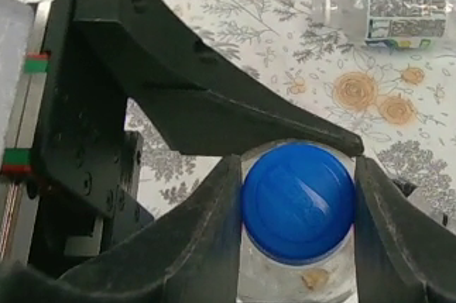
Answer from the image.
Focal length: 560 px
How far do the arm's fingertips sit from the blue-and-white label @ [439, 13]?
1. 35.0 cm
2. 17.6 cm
1. 35.0 cm
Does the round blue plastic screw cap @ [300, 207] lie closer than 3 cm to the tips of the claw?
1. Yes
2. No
1. Yes
